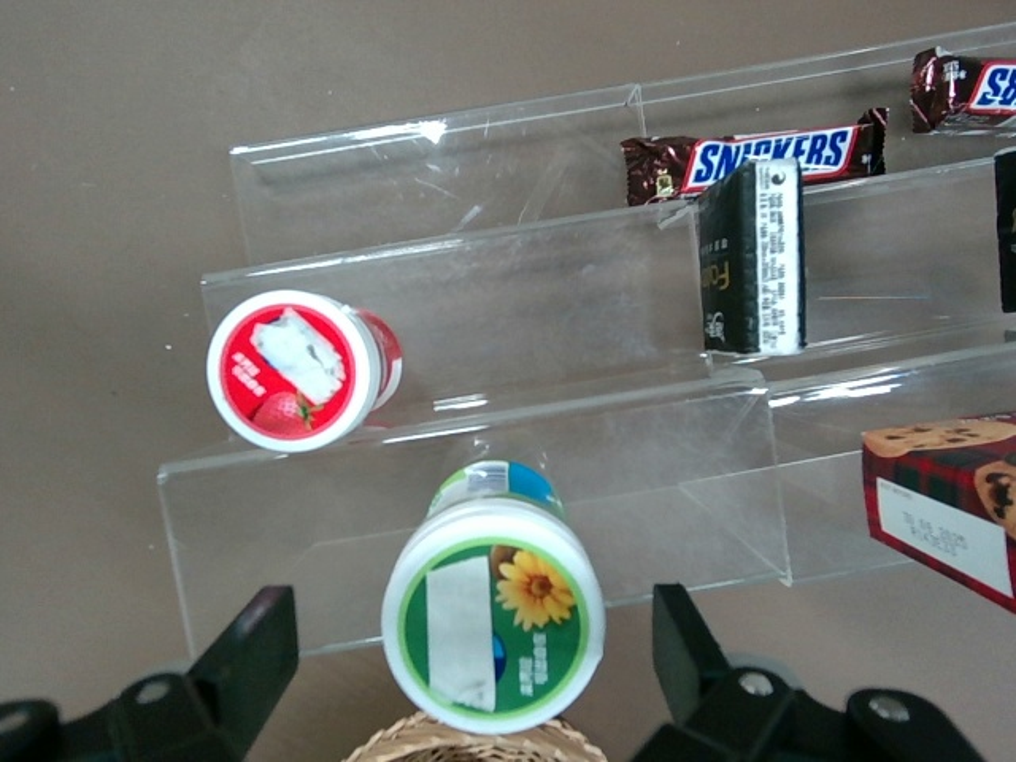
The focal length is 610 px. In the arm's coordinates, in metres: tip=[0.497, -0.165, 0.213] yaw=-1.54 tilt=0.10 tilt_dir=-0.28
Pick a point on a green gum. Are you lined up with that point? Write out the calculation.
Green gum: at (494, 619)
Where the gripper would land: (476, 591)
Offset right in the picture: about 0.005 m
Offset up in the picture: about -0.002 m
Picture right, in the arm's axes = (cos(yaw), sin(yaw)) = (cos(-1.54), sin(-1.54)) = (0.031, -1.000)
Picture up, in the arm's axes = (-sin(yaw), cos(yaw)) = (1.000, 0.031)
Move = offset right * picture right + offset up * picture up = 0.005 * (0.031, -1.000) + (-0.002) * (1.000, 0.031) = (-0.002, -0.005) m
Goal = tip + move = (0.497, -0.165) + (-0.002, -0.005) = (0.495, -0.170) m
Distance to move = sqrt((-0.002)^2 + (-0.005)^2) = 0.005 m
Lined up (within 0.02 m)? 0.005 < 0.02, so yes
